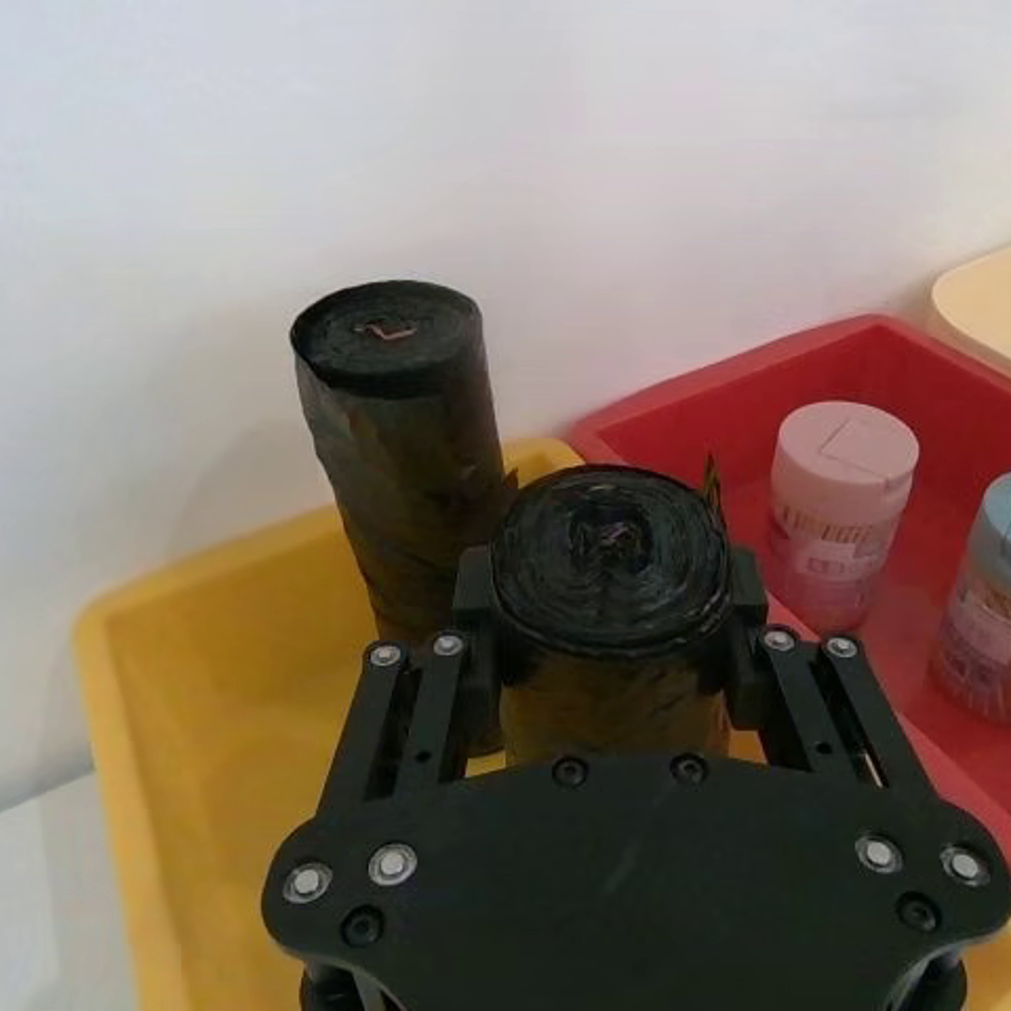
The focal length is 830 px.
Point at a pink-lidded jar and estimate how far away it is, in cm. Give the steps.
Location: (845, 458)
Opposite edges: (772, 503), (896, 530)
Size in the image = sqrt((896 - 772)^2 + (530 - 503)^2) = 127 px
Actual size ≈ 4.6 cm
Distance from the camera = focal length * actual size / size in the image = 830 * 4.6 / 127 = 30.1 cm
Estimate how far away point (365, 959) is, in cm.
9.1
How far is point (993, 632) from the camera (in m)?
0.28
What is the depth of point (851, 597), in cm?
32.8
